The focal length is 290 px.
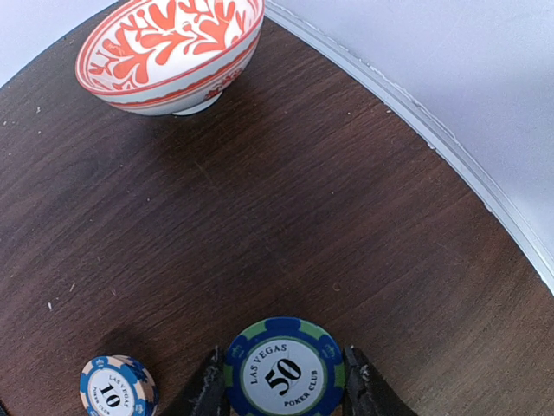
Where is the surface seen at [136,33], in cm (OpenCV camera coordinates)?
(-10.1, -12.1, 16.4)

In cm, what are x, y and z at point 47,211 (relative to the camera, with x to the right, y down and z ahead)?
(-16.3, 0.4, 16.0)

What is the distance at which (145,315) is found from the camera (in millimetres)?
134

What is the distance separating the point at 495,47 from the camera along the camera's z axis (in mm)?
136

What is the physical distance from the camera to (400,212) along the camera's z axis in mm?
148

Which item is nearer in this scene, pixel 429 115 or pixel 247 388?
pixel 247 388

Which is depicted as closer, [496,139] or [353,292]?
[353,292]

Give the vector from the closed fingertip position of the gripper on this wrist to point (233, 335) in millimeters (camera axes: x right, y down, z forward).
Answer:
(-24, 7, 37)

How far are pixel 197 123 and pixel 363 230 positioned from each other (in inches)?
4.70

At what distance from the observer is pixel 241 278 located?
13.9 centimetres

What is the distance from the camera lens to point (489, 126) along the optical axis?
17.9 cm

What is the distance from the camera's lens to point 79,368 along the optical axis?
0.398ft

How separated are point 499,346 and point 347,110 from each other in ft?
0.547

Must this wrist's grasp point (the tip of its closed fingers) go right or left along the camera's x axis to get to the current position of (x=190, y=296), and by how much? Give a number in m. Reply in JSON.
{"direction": "left", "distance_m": 0.047}

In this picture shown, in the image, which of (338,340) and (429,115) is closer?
(338,340)

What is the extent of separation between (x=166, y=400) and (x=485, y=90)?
275mm

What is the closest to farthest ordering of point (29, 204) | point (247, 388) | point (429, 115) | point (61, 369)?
1. point (247, 388)
2. point (61, 369)
3. point (29, 204)
4. point (429, 115)

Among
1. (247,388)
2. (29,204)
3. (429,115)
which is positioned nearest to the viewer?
(247,388)

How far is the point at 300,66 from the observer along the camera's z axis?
0.192m

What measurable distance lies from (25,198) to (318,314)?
0.224 metres

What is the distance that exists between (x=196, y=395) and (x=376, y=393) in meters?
0.046

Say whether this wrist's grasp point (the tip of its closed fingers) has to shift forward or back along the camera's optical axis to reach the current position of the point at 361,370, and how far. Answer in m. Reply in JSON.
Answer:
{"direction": "back", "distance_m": 0.017}

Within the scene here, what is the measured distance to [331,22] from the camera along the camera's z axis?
254 mm

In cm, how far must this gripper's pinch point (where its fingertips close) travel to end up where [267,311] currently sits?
4.2

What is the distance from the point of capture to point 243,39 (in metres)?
0.121

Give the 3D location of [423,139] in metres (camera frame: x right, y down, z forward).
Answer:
(0.088, -0.041, 0.164)

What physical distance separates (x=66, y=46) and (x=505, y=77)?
42.2cm
